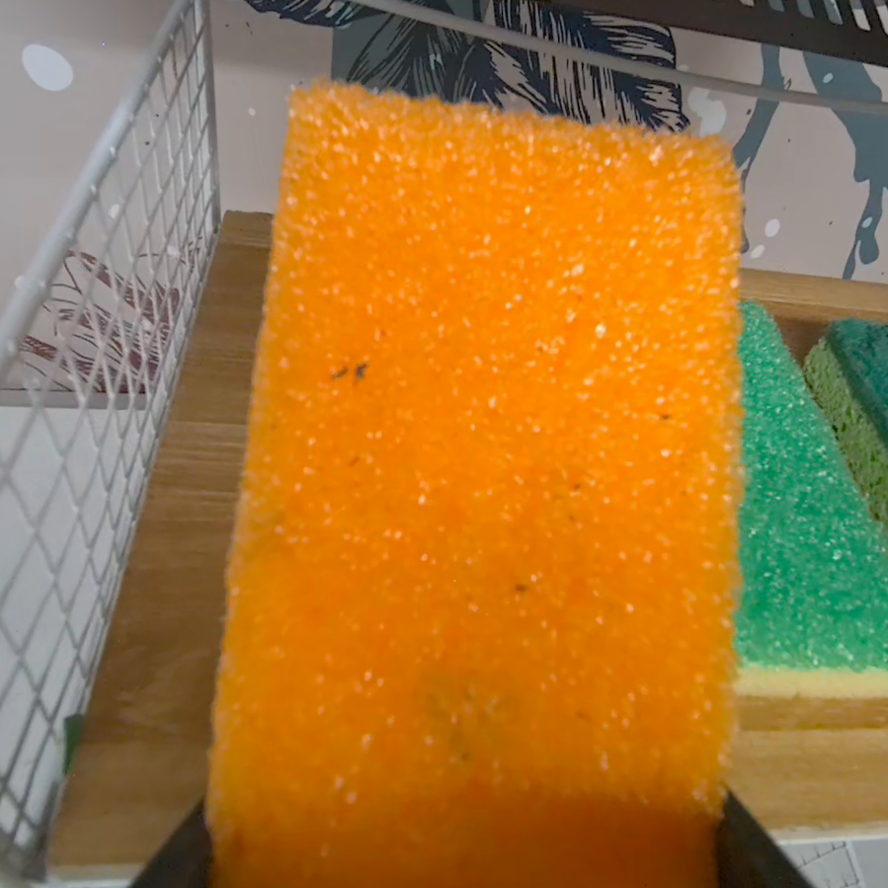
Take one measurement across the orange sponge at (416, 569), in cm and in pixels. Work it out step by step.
Actual size ≈ 6.4 cm
Edges: (232, 554), (734, 596)
Size in the image = √((734 − 232)² + (596 − 554)²) = 504 px
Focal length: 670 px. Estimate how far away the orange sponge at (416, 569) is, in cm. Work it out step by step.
Depth = focal length × actual size / size in the image = 670 × 6.4 / 504 = 8.5 cm
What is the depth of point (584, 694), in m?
0.083
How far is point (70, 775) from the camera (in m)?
0.120
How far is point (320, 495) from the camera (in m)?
0.083
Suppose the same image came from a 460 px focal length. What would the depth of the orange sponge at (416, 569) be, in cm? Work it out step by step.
Depth = focal length × actual size / size in the image = 460 × 6.4 / 504 = 5.8 cm
